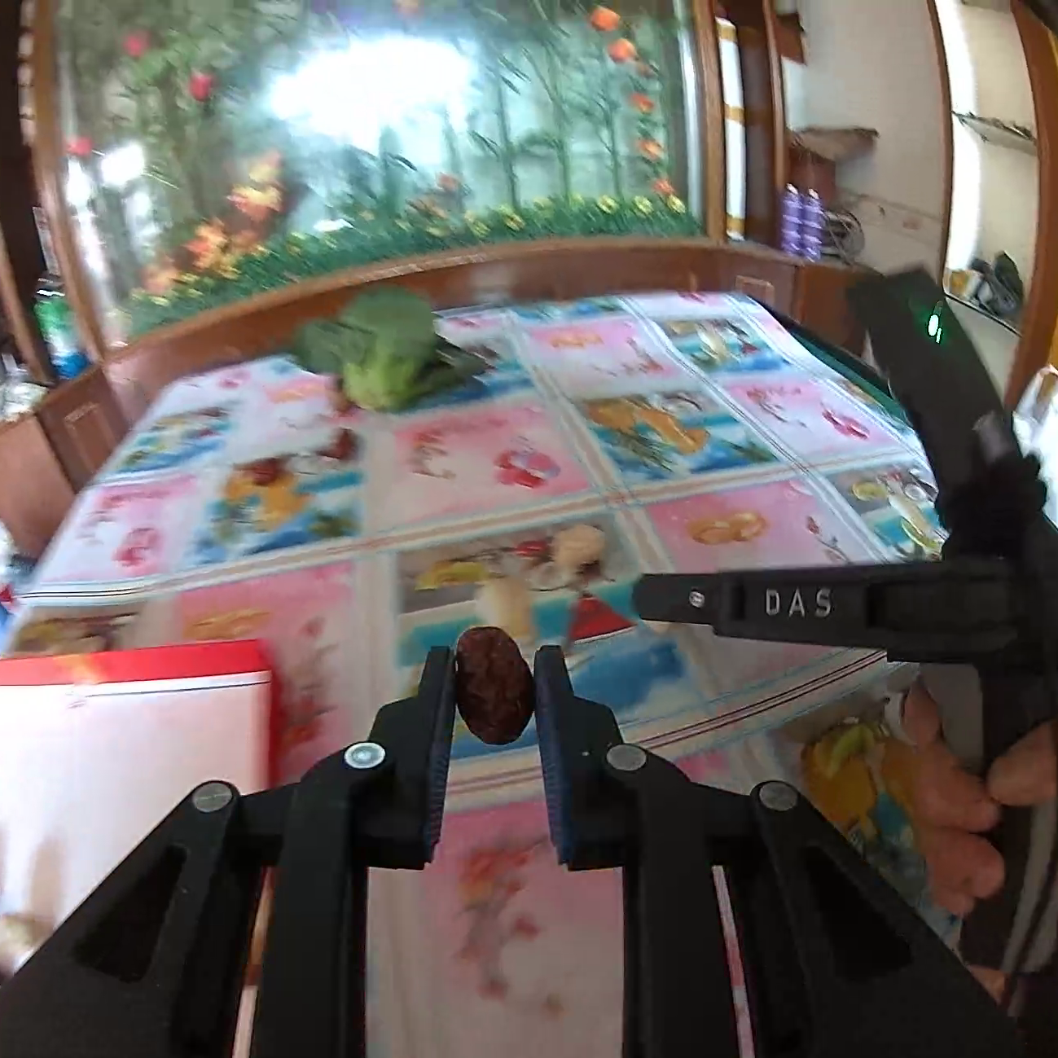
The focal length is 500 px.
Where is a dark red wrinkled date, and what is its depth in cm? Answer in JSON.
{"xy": [493, 678], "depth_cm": 11.4}
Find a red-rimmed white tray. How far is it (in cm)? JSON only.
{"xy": [95, 759], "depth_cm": 17.2}
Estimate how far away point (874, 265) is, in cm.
110.8
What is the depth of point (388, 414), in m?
0.411
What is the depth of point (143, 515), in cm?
33.5
